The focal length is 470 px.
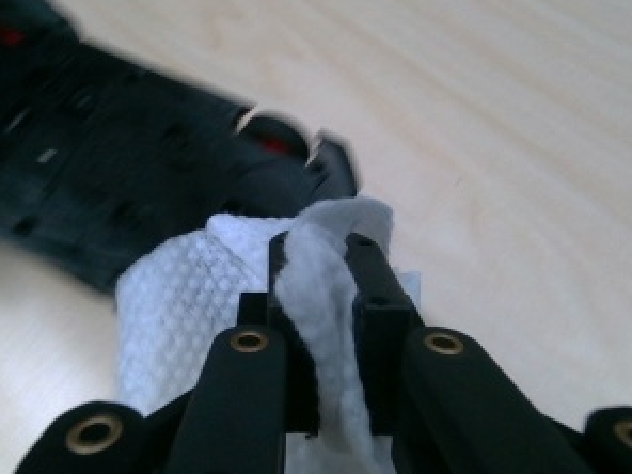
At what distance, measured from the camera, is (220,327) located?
0.283ft

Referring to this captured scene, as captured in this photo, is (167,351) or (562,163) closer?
(167,351)

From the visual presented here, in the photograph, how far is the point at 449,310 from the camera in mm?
139

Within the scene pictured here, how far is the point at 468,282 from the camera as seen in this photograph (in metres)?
0.144

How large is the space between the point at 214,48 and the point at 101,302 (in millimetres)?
118

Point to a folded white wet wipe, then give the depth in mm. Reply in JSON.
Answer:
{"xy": [193, 297], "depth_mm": 88}

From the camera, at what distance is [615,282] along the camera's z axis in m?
0.147

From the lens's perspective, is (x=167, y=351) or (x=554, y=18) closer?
(x=167, y=351)

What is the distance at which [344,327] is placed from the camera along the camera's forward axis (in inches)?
3.07

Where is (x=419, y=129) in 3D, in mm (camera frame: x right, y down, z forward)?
(38, -40, 175)

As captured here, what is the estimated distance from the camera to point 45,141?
0.120 m

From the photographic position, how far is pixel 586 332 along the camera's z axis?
13.9 centimetres

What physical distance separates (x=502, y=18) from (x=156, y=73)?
6.20 inches

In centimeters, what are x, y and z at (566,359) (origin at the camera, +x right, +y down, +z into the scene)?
(6.8, 3.4, 13.4)

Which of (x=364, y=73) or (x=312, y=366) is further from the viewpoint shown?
(x=364, y=73)

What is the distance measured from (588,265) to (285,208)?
10.1cm

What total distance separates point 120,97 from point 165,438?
10.3 cm

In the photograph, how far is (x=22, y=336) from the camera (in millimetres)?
127
